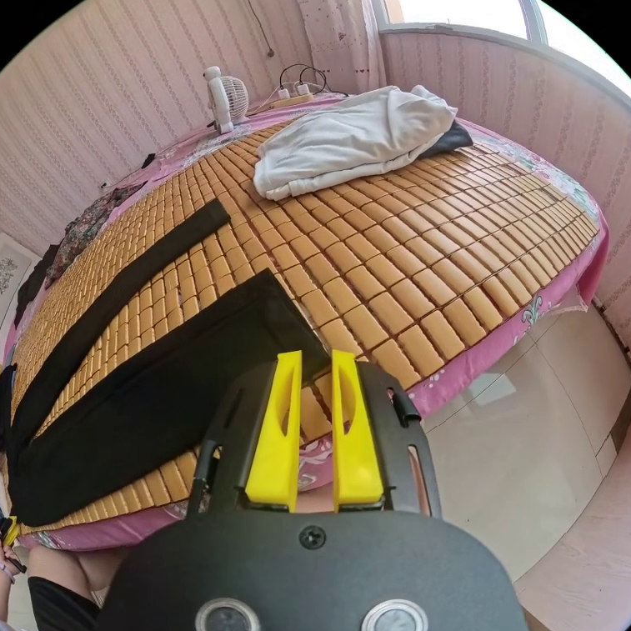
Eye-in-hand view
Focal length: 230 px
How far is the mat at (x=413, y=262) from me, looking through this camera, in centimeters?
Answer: 21.5 cm
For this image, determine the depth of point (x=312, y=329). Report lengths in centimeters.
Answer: 20.3 cm
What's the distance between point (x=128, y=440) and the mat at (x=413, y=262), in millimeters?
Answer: 348 mm
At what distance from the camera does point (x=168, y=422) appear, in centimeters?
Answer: 18.1 cm
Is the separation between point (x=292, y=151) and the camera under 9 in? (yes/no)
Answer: No
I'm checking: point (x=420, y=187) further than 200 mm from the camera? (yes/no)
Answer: Yes
